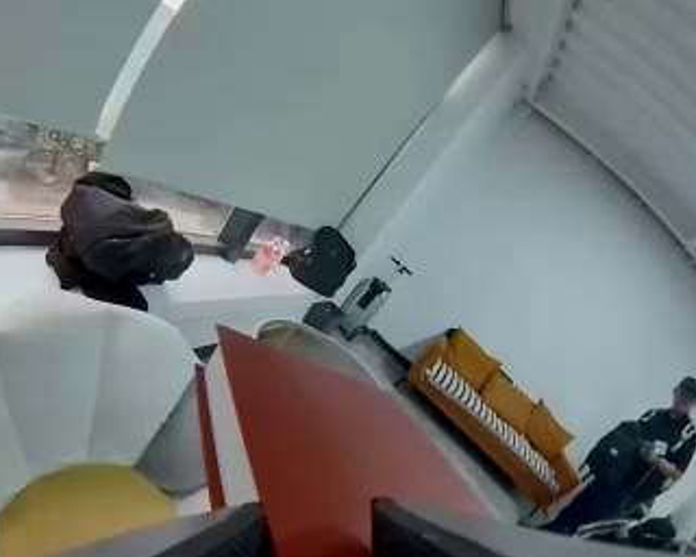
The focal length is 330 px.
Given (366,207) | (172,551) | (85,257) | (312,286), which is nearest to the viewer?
(172,551)

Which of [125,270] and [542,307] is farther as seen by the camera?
[542,307]

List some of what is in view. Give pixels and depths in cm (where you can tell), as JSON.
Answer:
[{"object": "book", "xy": [316, 431]}, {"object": "flower seat", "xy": [22, 423], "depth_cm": 41.1}]

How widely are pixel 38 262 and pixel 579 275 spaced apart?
3576 mm

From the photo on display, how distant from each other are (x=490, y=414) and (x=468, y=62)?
260.8 cm

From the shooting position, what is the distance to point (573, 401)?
271.0cm

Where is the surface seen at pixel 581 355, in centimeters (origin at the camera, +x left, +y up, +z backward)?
(-219.9, -63.5, -270.8)

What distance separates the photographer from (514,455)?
2260mm

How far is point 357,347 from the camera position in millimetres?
2900

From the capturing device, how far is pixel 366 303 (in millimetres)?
2783

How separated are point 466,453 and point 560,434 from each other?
98.9 centimetres

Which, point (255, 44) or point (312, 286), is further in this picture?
point (312, 286)

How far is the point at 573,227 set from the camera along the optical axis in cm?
275.5

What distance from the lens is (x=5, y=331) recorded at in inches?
16.25

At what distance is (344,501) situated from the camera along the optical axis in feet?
0.353

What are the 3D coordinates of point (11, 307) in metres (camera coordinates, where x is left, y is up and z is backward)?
(0.639, -0.026, -0.445)

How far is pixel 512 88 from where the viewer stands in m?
2.367

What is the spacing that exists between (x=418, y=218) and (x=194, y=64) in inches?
91.72
